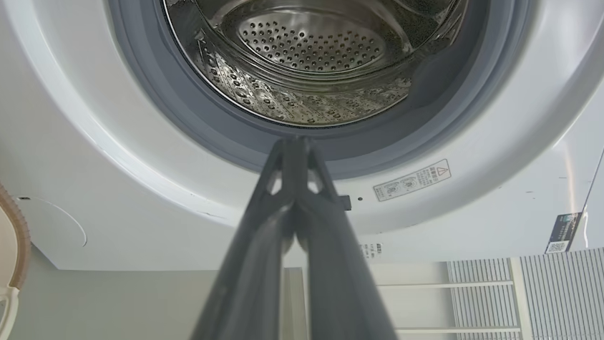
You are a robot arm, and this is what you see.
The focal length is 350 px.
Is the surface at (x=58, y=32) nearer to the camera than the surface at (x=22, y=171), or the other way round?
The surface at (x=58, y=32) sits closer.
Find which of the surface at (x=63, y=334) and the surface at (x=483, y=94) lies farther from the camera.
The surface at (x=63, y=334) is more distant.
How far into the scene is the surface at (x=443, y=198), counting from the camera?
Roughly 38.8 cm from the viewpoint.
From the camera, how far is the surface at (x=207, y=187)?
About 42.0 cm.
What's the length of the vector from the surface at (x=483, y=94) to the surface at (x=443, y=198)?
I'd say 12.5 cm.
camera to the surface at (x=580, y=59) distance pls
Around 27.6 cm.
